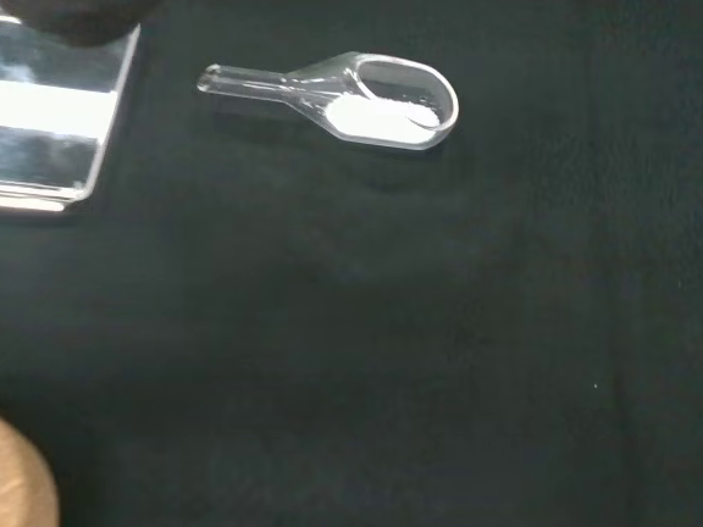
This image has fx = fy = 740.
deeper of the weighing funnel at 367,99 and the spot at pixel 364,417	The weighing funnel at 367,99
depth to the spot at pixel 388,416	0.261 m
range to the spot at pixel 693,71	0.345 m
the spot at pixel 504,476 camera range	0.256 m
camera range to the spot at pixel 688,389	0.272 m
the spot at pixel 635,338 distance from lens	0.279 m
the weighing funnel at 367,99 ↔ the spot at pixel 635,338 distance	0.145 m
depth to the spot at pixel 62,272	0.283 m
